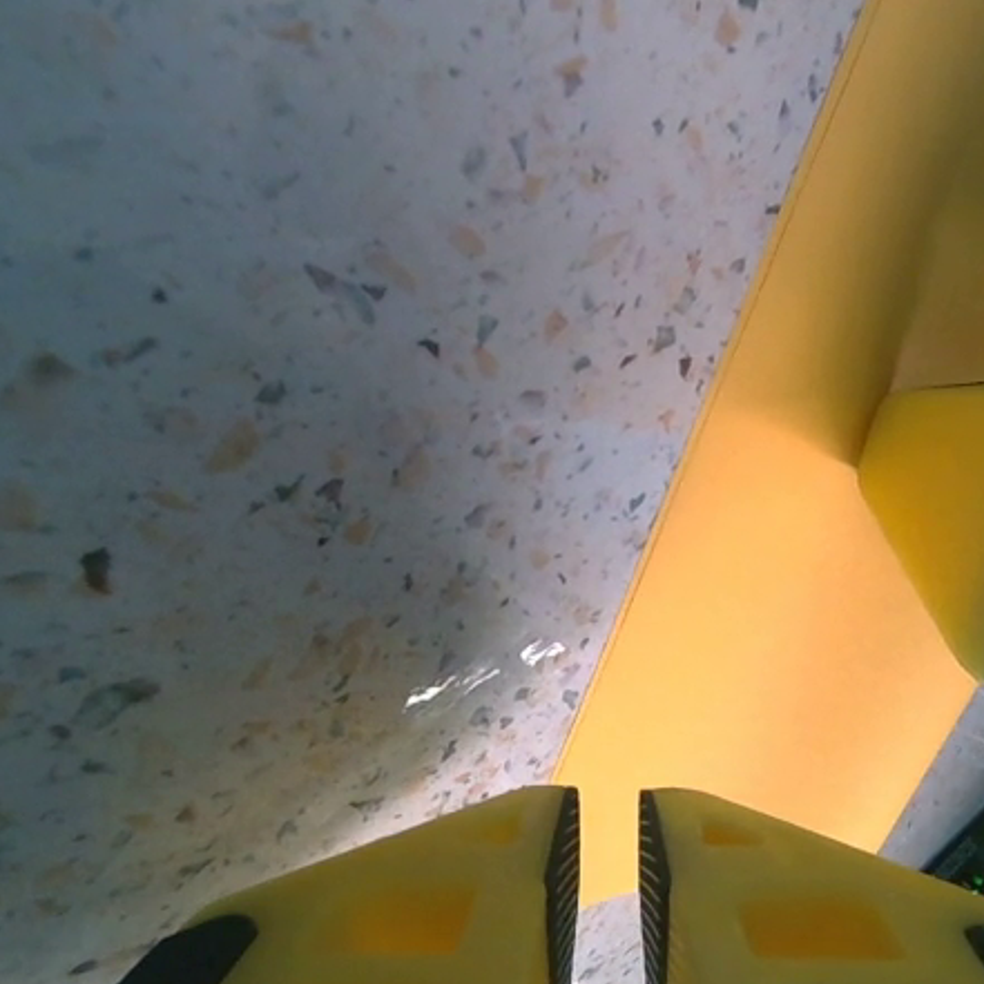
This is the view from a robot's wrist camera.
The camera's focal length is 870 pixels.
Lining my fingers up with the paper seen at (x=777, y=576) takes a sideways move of 2.6 cm right.
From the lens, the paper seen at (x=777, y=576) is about 13.5 cm away.
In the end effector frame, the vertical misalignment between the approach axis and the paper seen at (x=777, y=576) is 0.2 cm up.
